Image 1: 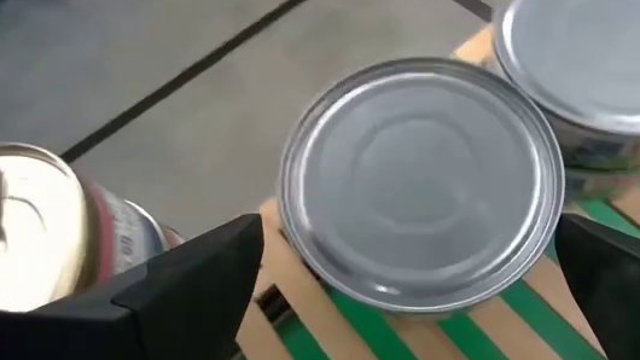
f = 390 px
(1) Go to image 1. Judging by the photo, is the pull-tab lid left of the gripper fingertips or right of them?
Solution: left
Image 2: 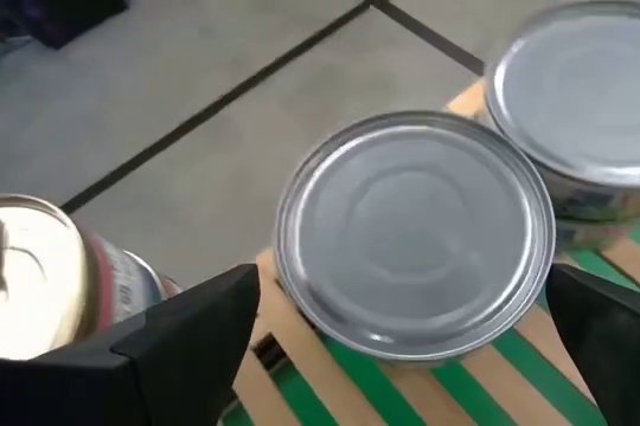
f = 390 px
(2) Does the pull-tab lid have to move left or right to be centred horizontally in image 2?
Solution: right
